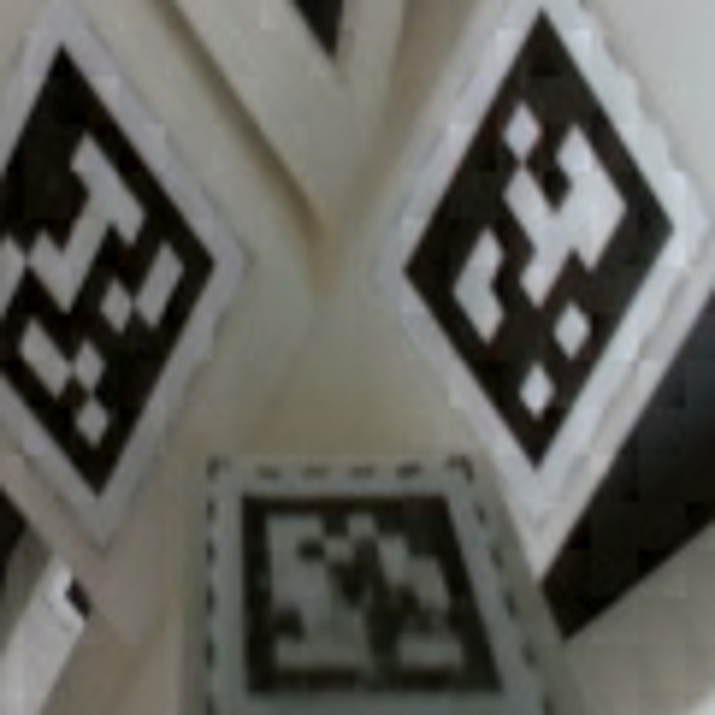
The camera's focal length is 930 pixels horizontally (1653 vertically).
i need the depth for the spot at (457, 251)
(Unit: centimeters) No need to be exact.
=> 10 cm
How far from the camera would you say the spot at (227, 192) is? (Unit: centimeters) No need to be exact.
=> 9 cm
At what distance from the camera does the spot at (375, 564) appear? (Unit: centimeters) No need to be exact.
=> 8 cm
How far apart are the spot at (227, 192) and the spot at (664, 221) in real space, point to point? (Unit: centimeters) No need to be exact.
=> 4 cm
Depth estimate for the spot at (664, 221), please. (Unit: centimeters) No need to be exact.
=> 10 cm
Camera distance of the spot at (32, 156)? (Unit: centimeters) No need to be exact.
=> 9 cm
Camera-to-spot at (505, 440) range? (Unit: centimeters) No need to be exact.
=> 10 cm
